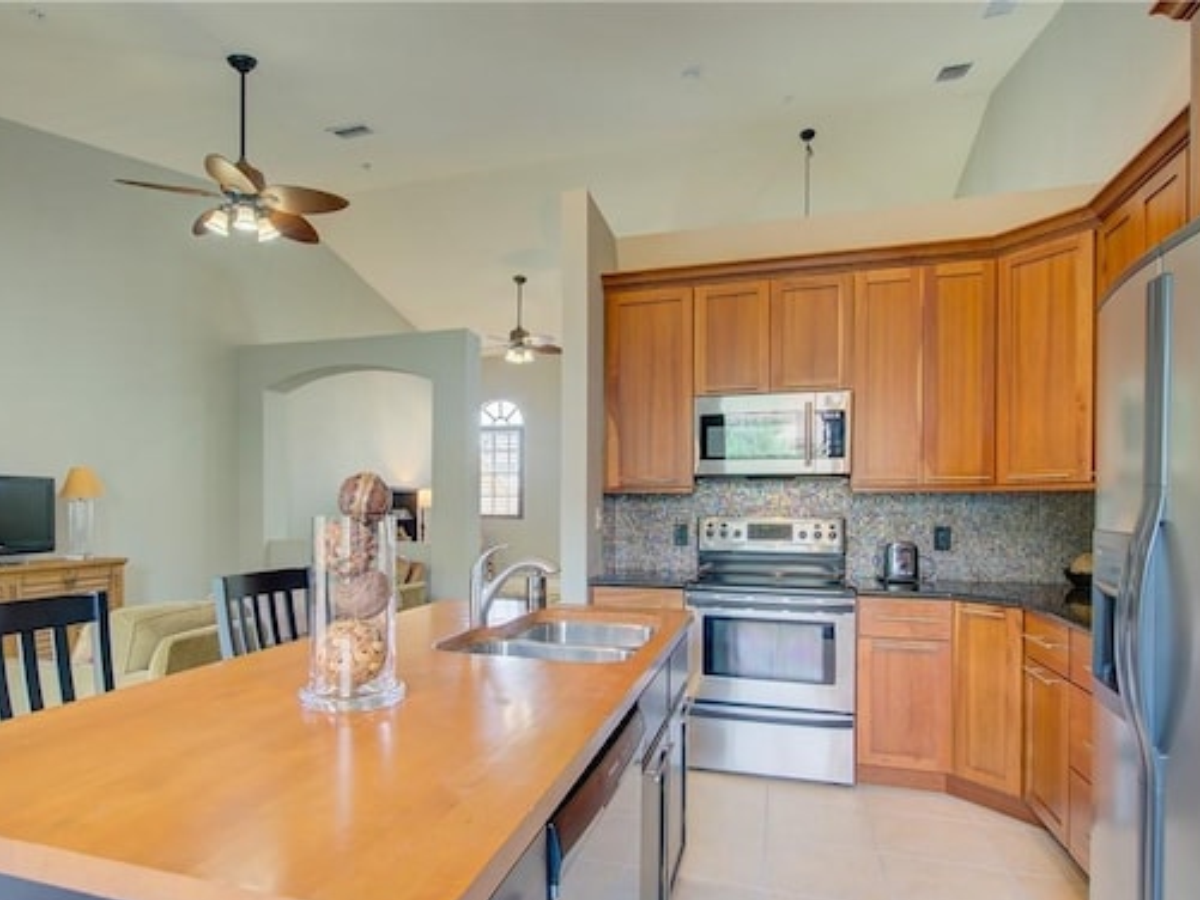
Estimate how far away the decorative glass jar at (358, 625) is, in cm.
133.6
